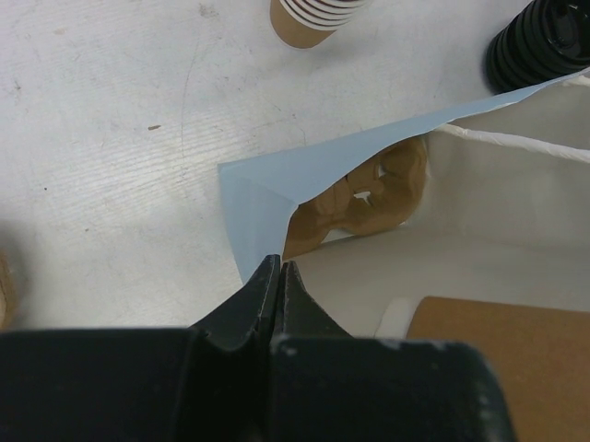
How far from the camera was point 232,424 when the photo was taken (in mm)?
58

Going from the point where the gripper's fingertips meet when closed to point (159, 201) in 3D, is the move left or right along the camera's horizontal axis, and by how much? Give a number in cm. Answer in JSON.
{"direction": "left", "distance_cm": 13.4}

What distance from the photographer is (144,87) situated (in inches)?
14.22

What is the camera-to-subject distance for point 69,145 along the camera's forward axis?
352 millimetres

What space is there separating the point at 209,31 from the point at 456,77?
29.3 centimetres

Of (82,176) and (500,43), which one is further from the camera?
(500,43)

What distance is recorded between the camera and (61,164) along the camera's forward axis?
35.2 centimetres

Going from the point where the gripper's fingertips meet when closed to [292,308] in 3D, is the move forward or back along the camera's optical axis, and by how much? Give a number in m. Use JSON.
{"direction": "back", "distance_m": 0.059}

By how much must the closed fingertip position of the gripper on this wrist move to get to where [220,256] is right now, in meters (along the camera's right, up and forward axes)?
(-0.074, -0.017, 0.249)

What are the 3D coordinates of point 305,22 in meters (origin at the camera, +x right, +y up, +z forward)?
(0.011, 0.170, 0.302)

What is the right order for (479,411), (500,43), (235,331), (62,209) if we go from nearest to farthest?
(479,411) < (235,331) < (62,209) < (500,43)

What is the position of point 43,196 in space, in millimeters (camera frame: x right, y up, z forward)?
(-245, 28, 352)

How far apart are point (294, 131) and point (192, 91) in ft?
0.376

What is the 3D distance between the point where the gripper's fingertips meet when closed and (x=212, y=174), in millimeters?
260

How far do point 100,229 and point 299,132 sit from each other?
0.232 meters

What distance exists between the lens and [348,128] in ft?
1.356

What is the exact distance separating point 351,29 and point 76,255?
380mm

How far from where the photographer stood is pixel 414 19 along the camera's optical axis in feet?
1.364

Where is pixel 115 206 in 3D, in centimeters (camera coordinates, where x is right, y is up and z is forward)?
(-18.1, 1.9, 36.8)

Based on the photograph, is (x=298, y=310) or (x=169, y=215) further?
(x=169, y=215)

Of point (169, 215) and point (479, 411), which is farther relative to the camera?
point (169, 215)

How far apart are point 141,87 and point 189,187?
110mm

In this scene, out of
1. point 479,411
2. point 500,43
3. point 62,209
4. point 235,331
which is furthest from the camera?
point 500,43

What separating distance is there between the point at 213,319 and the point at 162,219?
1.051 ft

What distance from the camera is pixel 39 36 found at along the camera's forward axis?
336 mm

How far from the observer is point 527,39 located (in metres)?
0.366

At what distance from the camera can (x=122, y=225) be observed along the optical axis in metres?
0.372
